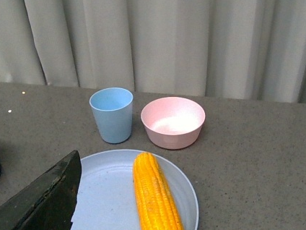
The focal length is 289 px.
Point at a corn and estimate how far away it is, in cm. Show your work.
Position in the image: (157, 212)
Endpoints: (137, 210), (173, 199)
Span in the image = sqrt((173 - 137)^2 + (210 - 199)^2) = 38 px
Actual span ≈ 4.8 cm
Distance from the camera = focal length * actual span / span in the image = 289 * 4.8 / 38 = 36.5 cm
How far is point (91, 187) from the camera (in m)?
0.443
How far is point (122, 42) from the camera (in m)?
0.639
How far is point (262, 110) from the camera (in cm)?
63.4
